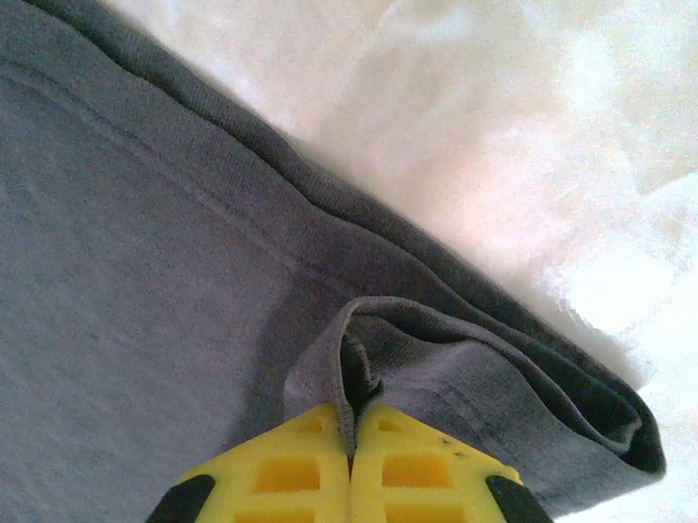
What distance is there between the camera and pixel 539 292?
106 millimetres

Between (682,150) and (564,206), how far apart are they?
0.076ft

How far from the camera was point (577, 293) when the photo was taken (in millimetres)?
104

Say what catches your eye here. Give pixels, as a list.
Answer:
- hem (344, 376)

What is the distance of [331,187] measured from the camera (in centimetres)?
10.6

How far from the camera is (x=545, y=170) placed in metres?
0.092

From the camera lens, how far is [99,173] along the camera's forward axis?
0.123 m

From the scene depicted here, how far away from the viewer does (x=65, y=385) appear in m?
0.177

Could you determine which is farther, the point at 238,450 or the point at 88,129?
the point at 88,129

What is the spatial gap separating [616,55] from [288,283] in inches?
3.61

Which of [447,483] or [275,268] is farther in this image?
[275,268]

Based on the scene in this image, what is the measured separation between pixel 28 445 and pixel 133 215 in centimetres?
15.8

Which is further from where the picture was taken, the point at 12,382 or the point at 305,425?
the point at 12,382

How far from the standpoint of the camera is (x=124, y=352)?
15.8 centimetres

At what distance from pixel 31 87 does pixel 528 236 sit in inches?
5.34

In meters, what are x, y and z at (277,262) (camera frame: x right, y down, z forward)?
(-0.020, -0.001, 0.120)

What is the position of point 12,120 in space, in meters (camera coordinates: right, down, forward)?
(-0.097, -0.042, 0.122)

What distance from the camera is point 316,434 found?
0.252 feet
